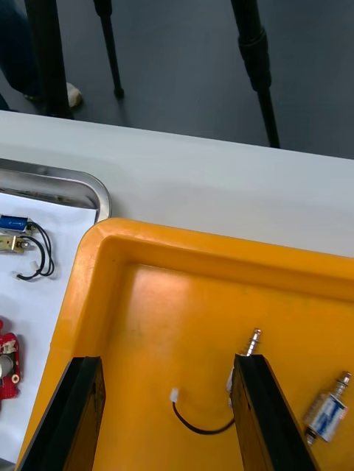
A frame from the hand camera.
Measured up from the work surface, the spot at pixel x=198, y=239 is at 6.8 cm.
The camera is 26.3 cm above the work surface.
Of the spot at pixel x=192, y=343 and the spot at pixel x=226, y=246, the spot at pixel x=226, y=246 is higher.
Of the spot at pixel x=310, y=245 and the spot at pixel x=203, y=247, the spot at pixel x=310, y=245 is lower.
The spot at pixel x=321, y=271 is 6.8 cm above the work surface.
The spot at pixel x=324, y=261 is 6.9 cm above the work surface.
